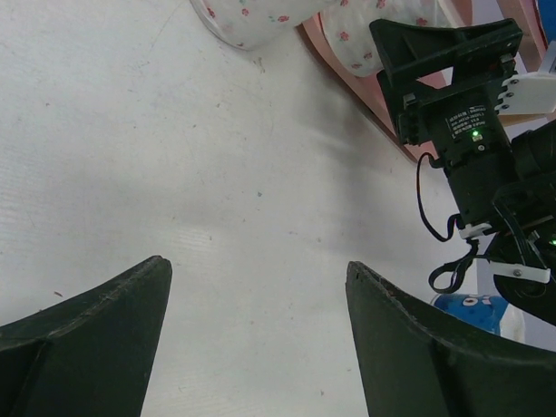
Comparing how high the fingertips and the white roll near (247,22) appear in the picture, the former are lower.
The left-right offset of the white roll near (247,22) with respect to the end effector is 1.7 centimeters left.
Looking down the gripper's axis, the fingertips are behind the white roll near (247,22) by 24.9 centimeters.
